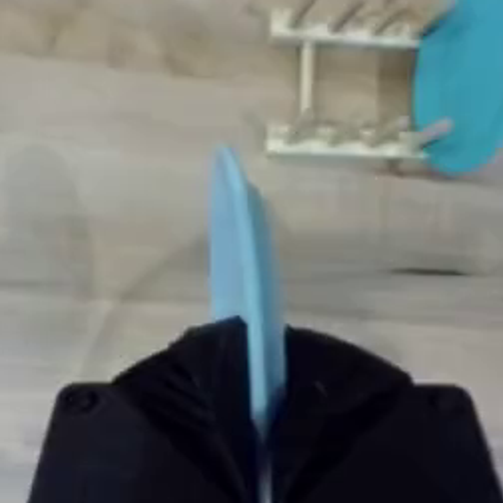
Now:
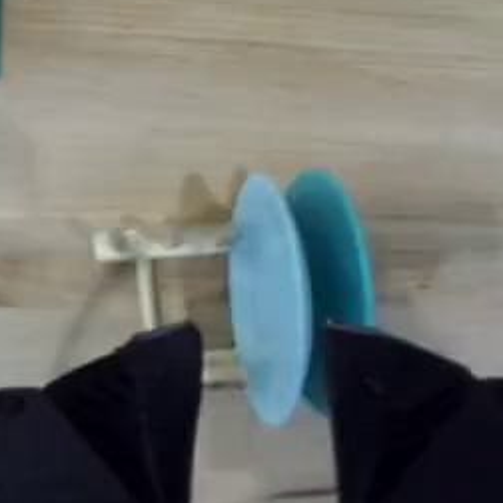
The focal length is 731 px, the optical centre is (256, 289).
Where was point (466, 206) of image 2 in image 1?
out of view
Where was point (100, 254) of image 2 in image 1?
[275, 29]
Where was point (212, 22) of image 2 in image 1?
out of view
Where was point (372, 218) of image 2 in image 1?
hidden
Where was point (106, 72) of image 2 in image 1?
out of view
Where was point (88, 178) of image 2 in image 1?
out of view
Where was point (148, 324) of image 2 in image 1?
[309, 102]
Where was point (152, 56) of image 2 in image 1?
out of view
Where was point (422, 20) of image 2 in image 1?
out of view
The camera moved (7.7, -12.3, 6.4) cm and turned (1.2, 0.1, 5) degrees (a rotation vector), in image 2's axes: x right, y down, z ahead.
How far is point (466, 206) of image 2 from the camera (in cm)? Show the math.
In image 1: out of view, so can't triangulate
Estimated depth ≈ 41.5 cm
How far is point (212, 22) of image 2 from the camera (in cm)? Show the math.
In image 1: out of view, so can't triangulate
Estimated depth ≈ 39.6 cm
